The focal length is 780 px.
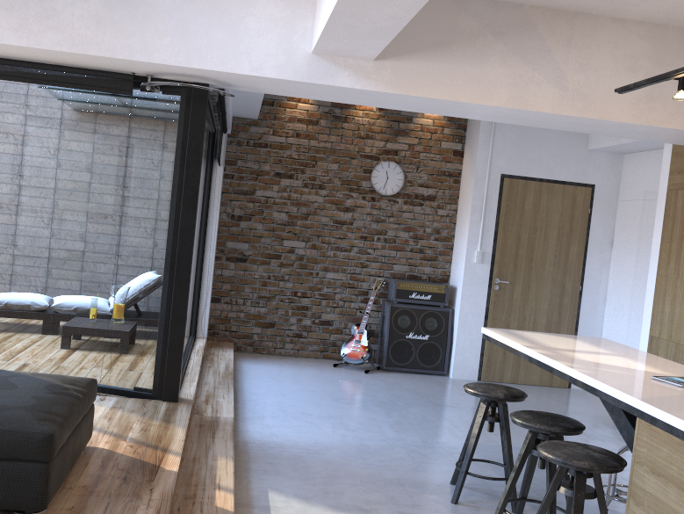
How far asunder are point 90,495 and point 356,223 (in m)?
5.26

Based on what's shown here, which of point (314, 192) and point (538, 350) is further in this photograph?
point (314, 192)

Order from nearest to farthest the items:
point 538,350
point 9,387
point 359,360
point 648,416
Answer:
1. point 648,416
2. point 9,387
3. point 538,350
4. point 359,360

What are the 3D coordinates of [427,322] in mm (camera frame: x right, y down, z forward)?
(877, 678, 8049)

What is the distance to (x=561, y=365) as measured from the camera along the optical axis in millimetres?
3729

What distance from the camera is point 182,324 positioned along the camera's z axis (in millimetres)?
4979

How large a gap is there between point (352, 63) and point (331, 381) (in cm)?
349

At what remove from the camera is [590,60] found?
15.5ft

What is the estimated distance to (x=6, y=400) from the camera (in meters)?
3.23

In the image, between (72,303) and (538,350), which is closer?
(538,350)

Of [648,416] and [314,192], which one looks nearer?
[648,416]

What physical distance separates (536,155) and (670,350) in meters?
2.71

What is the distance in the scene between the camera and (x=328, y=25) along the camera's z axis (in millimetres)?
3816

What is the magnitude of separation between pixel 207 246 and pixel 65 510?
4611 millimetres

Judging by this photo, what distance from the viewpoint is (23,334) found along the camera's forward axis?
17.0 feet

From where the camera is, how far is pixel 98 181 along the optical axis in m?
5.07

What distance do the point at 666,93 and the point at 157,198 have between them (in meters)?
3.25

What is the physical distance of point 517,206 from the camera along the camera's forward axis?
7966 millimetres

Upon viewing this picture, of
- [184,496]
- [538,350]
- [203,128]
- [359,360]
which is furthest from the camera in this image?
[359,360]

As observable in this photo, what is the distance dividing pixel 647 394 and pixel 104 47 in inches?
130

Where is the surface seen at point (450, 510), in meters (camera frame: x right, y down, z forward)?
(0.58, 1.35, 4.17)

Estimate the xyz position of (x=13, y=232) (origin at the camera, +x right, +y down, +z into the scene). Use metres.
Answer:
(-2.20, -0.16, 5.17)

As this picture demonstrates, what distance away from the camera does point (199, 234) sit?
6817 millimetres
